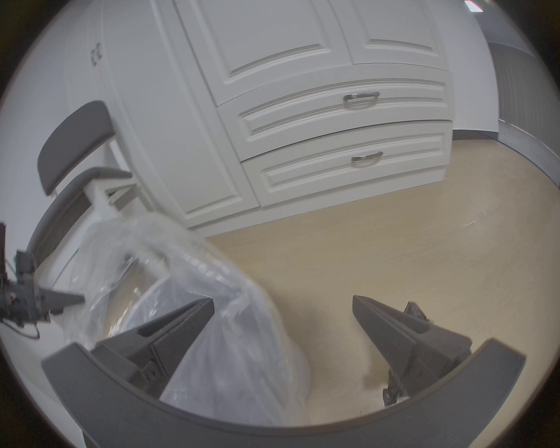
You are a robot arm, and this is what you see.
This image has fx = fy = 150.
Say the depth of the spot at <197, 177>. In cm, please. Around 49.0 centimeters.
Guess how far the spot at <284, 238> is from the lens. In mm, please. Depth: 515 millimeters.
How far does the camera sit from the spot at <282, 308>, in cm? 32.9 centimeters from the camera.
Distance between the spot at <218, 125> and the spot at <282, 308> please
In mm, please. 530 millimeters
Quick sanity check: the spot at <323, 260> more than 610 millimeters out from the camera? No
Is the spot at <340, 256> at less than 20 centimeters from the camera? No
